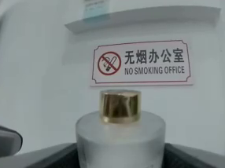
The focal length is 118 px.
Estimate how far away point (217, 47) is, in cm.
23.9
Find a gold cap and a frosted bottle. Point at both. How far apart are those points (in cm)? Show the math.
Gold cap: at (120, 107), depth ≈ 7.0 cm
Frosted bottle: at (120, 152), depth ≈ 5.5 cm
Difference in the image plane ≈ 2.1 cm
Depth difference = 7.0 - 5.5 = 1.5 cm
Straight-line distance = √(difference in the image plane² + depth difference²) = √(2.1² + 1.5²) = 2.6 cm
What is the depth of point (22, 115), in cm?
36.6
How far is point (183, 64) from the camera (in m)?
0.26
